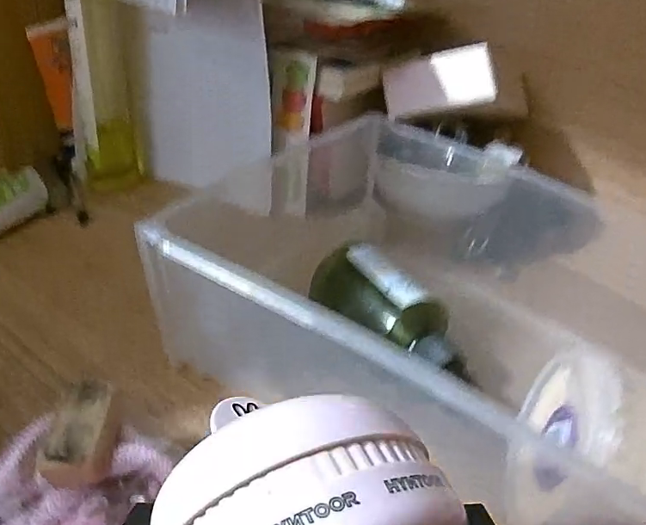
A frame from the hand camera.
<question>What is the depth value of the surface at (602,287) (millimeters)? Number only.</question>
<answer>252</answer>
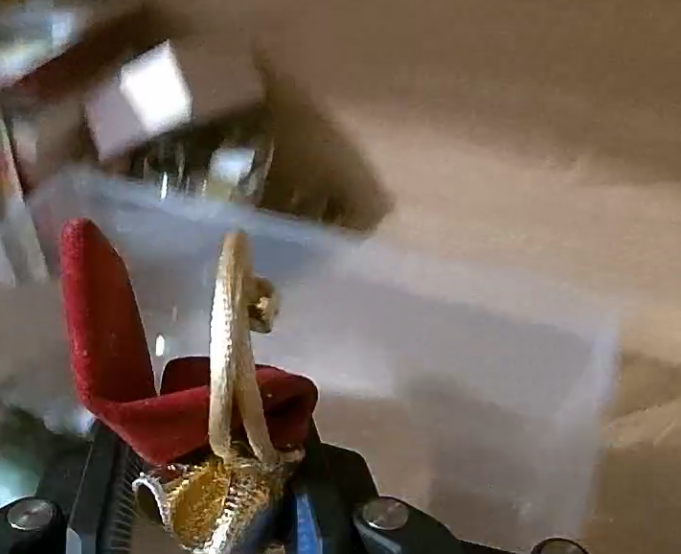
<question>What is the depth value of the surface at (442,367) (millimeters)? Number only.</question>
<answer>254</answer>
